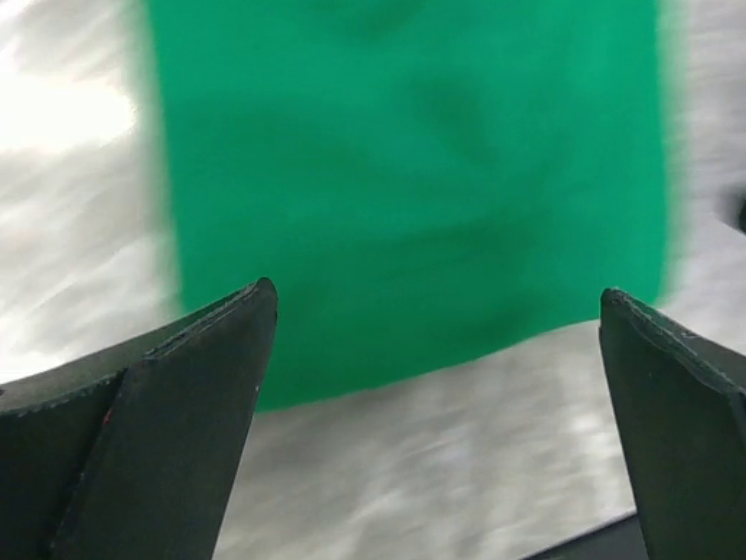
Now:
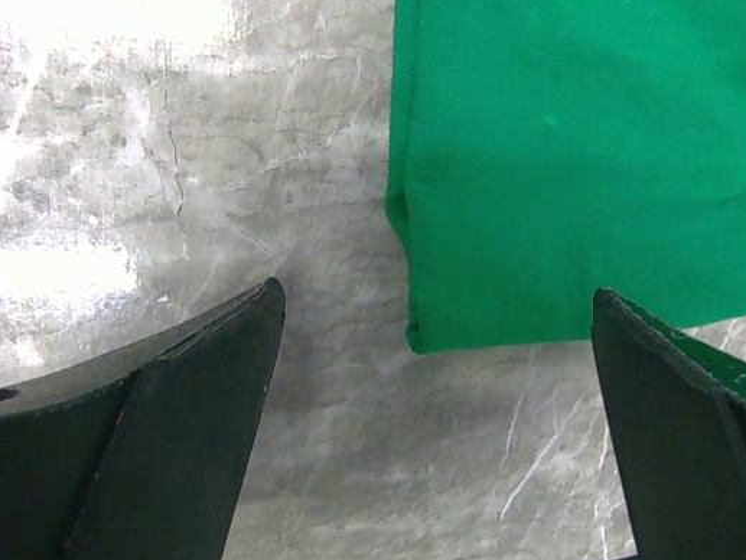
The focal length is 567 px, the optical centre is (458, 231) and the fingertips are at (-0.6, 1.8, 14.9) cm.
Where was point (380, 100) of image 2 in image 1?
[146, 224]
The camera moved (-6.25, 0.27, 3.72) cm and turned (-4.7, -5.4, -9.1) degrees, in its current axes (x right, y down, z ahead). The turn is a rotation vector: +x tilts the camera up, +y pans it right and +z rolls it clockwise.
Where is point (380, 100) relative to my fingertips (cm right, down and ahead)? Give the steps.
Match in image 1: (146, 224)
Lens distortion: small
Without the rotation = (146, 224) rotated by (4.7, 5.4, 9.1) degrees = (218, 135)
Disparity in x = 218 - 380 = -162 px
Pixels from centre = 218 - 458 = -240 px
Depth = (focal length * move right - pixels from centre * move ahead) / disparity = (567 * (-6.25) - (-240) * 3.72) / (-162) = (-3543.75 - (-892.8)) / (-162) = -2650.95 / (-162) = 16.4 cm
Right of the camera = (x - centre x) * depth / focal length = (380 - 458) * 16.4 / 567 = -2.3 cm
Down from the camera = (y - centre y) * depth / focal length = (100 - 231) * 16.4 / 567 = -3.8 cm
From the fingertips = (right, down, depth) - fingertips = (-2.3, -3.8, 16.4) - (-0.6, 1.8, 14.9) = (-1.7, -5.6, 1.5) cm
Between the fingers? no
